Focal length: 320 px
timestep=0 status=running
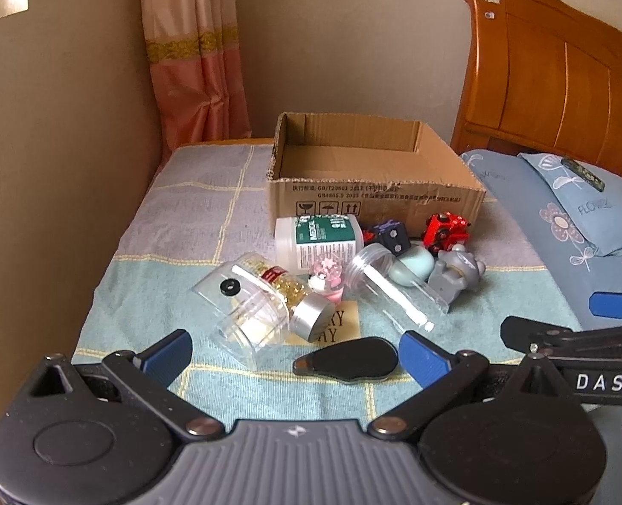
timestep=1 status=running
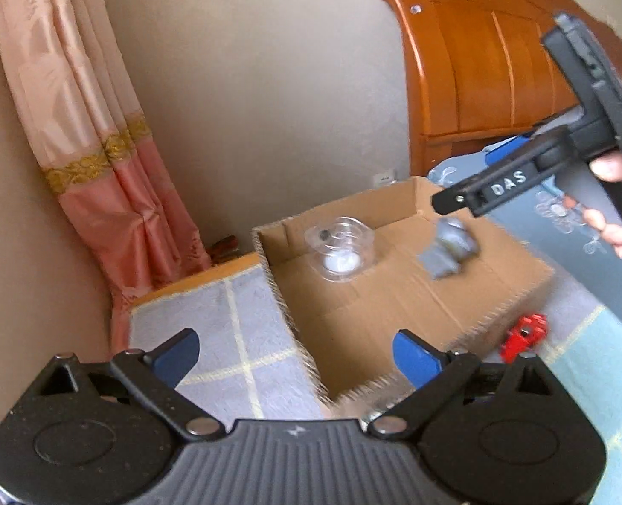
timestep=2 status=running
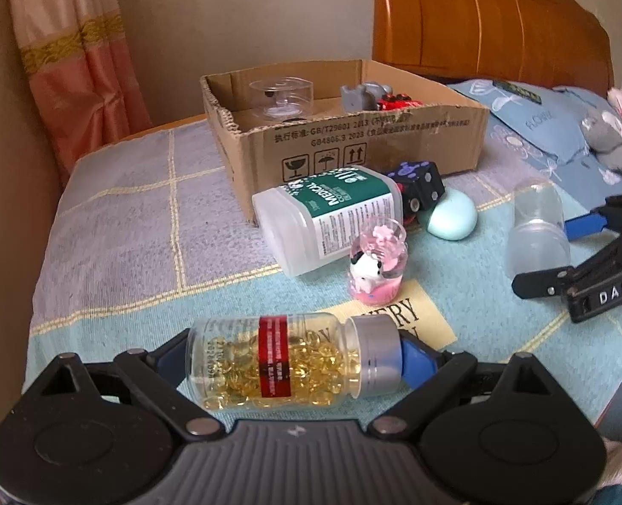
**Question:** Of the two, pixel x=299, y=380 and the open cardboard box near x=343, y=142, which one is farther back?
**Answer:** the open cardboard box near x=343, y=142

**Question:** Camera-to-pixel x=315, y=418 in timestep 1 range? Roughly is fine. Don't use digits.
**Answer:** twenty-six centimetres

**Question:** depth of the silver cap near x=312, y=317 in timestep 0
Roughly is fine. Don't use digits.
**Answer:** twenty-four centimetres

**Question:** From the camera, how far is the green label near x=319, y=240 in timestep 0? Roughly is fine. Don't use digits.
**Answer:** twenty-nine centimetres

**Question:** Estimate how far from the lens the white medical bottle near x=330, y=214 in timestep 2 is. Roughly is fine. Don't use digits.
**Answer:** eighteen centimetres

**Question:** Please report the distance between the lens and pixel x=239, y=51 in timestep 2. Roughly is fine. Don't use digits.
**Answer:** seventy-eight centimetres

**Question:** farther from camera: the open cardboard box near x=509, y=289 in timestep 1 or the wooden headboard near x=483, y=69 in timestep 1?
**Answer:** the wooden headboard

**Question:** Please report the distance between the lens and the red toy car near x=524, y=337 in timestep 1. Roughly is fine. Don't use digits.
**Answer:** twenty-three centimetres

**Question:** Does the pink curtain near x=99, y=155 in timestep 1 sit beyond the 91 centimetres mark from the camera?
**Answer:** no

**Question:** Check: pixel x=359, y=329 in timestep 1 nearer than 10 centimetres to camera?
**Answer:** no

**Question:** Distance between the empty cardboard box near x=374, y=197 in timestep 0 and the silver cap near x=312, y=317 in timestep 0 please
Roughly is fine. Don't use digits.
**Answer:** fifteen centimetres

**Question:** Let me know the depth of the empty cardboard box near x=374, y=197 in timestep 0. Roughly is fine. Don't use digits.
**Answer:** thirty-three centimetres

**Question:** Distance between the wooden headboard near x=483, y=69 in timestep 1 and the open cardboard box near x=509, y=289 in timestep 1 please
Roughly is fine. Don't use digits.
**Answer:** seventy-six centimetres

